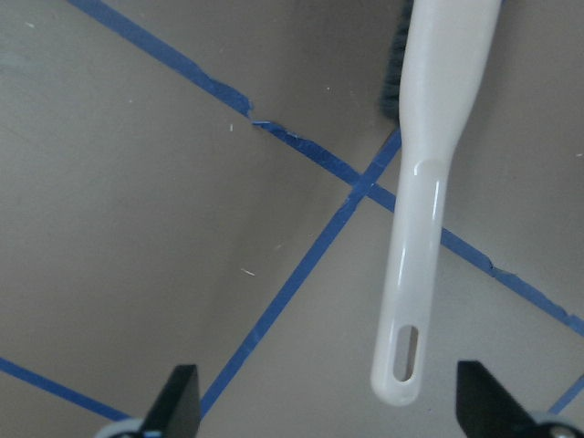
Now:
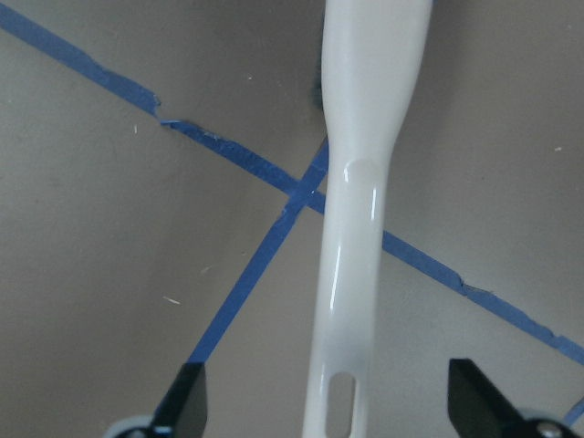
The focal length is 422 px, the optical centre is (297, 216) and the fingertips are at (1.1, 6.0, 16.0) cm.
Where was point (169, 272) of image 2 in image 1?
[247, 248]
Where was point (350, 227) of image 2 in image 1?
[418, 214]
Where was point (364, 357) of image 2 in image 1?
[426, 313]
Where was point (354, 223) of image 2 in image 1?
[421, 211]
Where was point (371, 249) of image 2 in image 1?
[434, 232]
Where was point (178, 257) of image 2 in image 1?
[256, 236]
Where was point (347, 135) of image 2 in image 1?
[419, 140]
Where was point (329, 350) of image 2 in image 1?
[399, 307]
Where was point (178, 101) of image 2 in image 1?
[268, 106]
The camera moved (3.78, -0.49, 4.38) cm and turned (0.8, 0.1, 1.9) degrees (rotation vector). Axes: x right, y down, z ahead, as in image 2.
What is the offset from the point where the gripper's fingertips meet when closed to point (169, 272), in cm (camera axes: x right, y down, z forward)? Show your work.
In image 1: (247, 248)
Lens distortion: small
Without the rotation = (247, 248) rotated by (-0.8, -0.1, -1.9) degrees = (247, 256)
Parallax in x = 247 - 169 = 78 px
Pixels from centre = 247 - 297 = -50 px
Depth = (focal length * move right - pixels from centre * move ahead) / parallax = (422 * 3.78 - (-50) * 4.38) / 78 = (1595.16 - (-219)) / 78 = 1814.16 / 78 = 23.3 cm
Right of the camera = (x - centre x) * depth / focal length = (169 - 297) * 23.3 / 422 = -7.1 cm
Down from the camera = (y - centre y) * depth / focal length = (272 - 216) * 23.3 / 422 = 3.1 cm
Offset = (right, down, depth) - fingertips = (-7.1, 3.1, 23.3) - (1.1, 6.0, 16.0) = (-8.2, -2.9, 7.3) cm
Would closing now pinch that exact spot? no
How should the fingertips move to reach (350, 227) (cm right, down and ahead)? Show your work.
In image 1: (418, 214)
Lens distortion: small
Without the rotation = (418, 214) rotated by (-0.8, -0.1, -1.9) degrees = (417, 216)
Parallax in x = 417 - 350 = 67 px
Pixels from centre = 417 - 297 = 120 px
Depth = (focal length * move right - pixels from centre * move ahead) / parallax = (422 * 3.78 - 120 * 4.38) / 67 = (1595.16 - 525.6) / 67 = 1069.56 / 67 = 16.0 cm
Right of the camera = (x - centre x) * depth / focal length = (350 - 297) * 16.0 / 422 = 2.0 cm
Down from the camera = (y - centre y) * depth / focal length = (227 - 216) * 16.0 / 422 = 0.4 cm
Offset = (right, down, depth) - fingertips = (2.0, 0.4, 16.0) - (1.1, 6.0, 16.0) = (0.9, -5.6, 0.0) cm
Would closing now pinch that exact spot? no
